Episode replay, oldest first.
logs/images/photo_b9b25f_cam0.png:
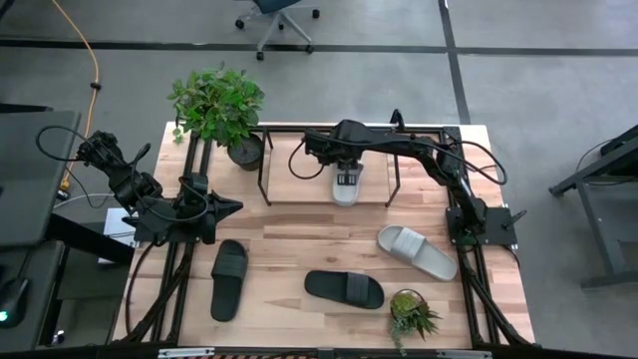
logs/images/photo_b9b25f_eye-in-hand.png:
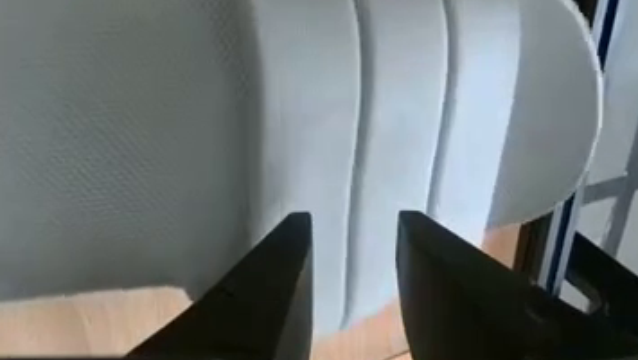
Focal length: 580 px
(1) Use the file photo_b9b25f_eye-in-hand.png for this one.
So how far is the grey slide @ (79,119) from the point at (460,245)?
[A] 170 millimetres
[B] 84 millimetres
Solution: B
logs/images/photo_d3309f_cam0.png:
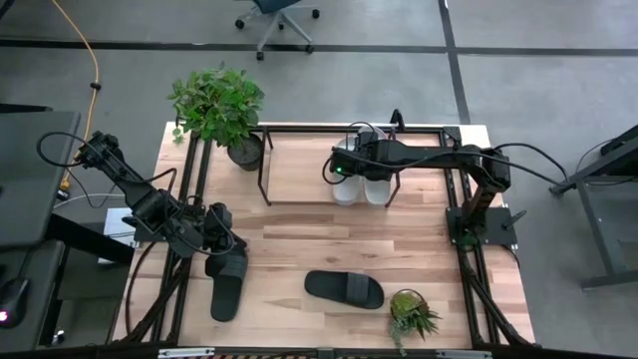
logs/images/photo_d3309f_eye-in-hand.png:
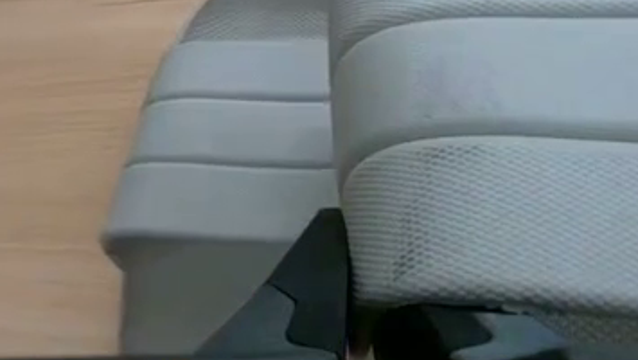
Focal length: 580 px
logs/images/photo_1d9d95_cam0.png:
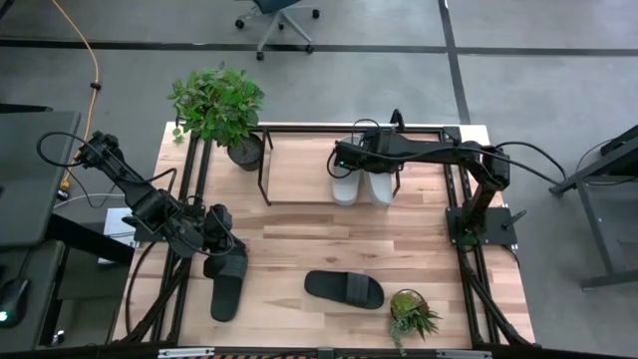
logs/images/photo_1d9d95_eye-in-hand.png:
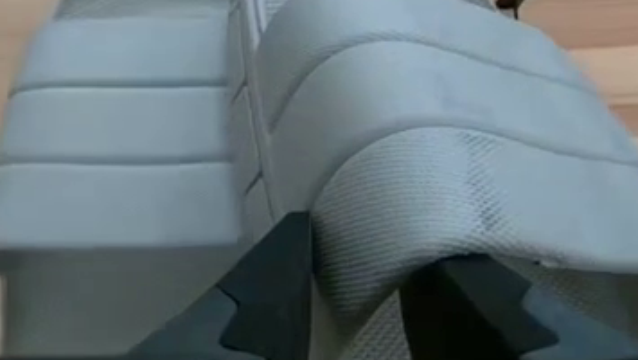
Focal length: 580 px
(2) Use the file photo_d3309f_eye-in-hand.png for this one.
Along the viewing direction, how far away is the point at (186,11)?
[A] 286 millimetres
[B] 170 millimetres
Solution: A
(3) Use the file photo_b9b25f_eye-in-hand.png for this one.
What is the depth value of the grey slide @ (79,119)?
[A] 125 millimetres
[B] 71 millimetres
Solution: A
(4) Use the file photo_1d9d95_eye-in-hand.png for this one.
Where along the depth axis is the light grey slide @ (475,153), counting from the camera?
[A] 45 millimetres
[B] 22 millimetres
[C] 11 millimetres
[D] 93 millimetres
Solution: D
